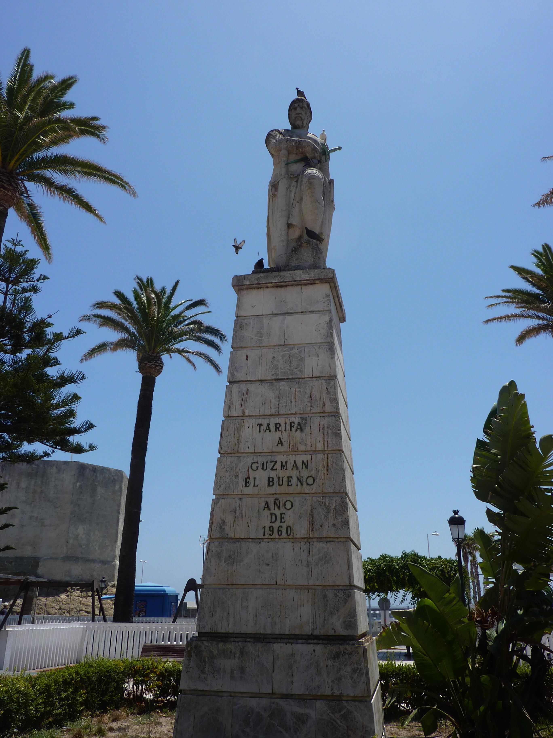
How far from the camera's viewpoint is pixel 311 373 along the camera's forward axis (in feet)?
23.0

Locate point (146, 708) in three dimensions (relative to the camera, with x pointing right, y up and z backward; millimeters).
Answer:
(-2128, -5537, -9250)

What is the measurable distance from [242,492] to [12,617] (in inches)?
532

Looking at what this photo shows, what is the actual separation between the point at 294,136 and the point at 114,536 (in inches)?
1099

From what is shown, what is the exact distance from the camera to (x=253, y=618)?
6.01 m

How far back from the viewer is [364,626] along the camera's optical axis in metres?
6.50

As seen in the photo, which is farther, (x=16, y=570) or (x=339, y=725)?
(x=16, y=570)

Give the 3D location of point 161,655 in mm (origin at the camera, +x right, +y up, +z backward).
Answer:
(-2604, -6504, -12875)

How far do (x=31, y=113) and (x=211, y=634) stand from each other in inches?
557

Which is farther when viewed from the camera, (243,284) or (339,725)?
(243,284)

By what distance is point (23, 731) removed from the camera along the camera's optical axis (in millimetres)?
7484

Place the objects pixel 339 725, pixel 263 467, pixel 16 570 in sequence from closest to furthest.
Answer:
1. pixel 339 725
2. pixel 263 467
3. pixel 16 570

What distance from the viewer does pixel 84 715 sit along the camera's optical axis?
8.63 m

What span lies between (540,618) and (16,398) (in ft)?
38.4

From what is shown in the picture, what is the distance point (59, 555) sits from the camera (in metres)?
29.4

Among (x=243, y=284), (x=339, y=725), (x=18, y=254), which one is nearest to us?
(x=339, y=725)

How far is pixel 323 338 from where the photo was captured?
7242 millimetres

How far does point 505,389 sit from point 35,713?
25.9 feet

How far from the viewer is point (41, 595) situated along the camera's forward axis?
2884 centimetres

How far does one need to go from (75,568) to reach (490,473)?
89.0 ft

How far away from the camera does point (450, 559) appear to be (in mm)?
34656

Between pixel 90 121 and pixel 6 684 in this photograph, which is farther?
pixel 90 121

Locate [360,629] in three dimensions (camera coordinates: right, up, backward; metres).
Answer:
(0.88, -2.75, -5.98)
